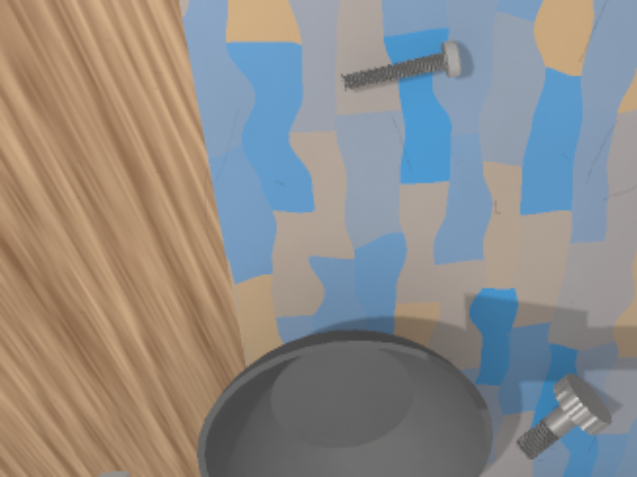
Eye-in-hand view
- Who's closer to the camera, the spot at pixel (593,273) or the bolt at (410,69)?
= bolt at (410,69)
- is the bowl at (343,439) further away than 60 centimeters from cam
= no
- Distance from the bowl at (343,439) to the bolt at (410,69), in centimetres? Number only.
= 17.7
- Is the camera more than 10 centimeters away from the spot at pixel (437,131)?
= yes
